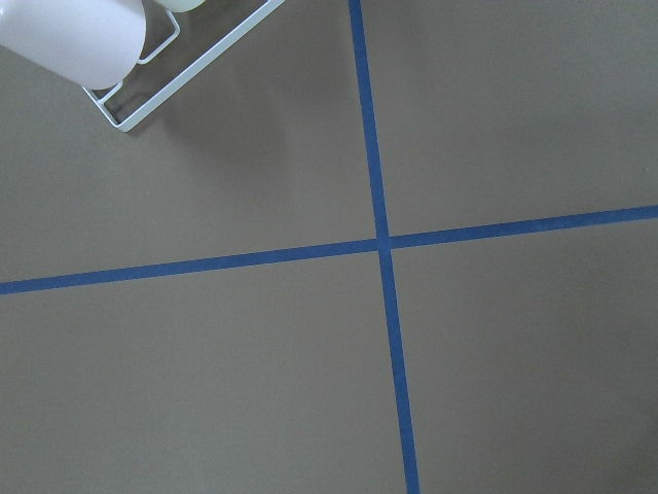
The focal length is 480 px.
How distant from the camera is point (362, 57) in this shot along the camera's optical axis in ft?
1.28

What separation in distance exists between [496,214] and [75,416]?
1.253 feet

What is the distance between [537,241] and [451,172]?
8.5cm

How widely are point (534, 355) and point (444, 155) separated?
0.17 metres

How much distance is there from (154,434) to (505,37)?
428mm

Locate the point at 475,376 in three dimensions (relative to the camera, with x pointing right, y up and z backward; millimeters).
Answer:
(113, -98, -371)

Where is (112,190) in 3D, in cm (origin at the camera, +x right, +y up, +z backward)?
(-18.3, 5.0, -40.4)

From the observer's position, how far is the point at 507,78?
1.242 feet

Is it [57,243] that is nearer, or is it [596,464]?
[596,464]

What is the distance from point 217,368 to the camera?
15.34 inches

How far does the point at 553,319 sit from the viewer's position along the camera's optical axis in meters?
0.37

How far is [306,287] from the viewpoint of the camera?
1.266ft

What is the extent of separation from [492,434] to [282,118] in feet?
0.99

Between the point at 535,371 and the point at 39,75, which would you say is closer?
the point at 535,371

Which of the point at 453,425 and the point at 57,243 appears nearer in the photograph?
the point at 453,425

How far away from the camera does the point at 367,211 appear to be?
0.38 metres

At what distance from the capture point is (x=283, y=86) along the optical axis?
1.294ft

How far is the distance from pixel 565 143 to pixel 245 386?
31.8 cm

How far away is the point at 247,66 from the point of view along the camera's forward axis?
15.67 inches

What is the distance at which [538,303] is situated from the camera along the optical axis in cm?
36.9

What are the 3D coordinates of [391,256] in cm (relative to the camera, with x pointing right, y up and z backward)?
(4.9, -0.6, -38.1)
